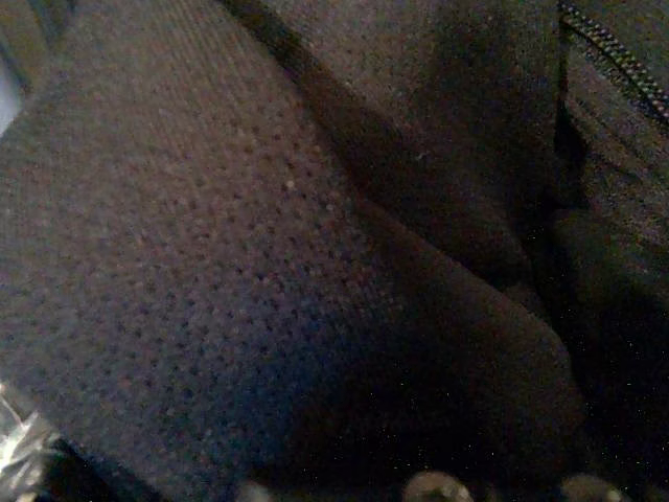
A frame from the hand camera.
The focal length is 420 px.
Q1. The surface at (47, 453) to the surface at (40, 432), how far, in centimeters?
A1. 0.4 cm

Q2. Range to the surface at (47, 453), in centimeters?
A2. 6.0 cm

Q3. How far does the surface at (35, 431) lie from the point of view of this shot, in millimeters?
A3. 62 mm

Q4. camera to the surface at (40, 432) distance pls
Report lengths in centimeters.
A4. 6.2 cm

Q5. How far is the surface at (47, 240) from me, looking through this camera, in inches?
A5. 2.0 in

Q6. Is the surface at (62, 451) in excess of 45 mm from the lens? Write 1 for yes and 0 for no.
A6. 1

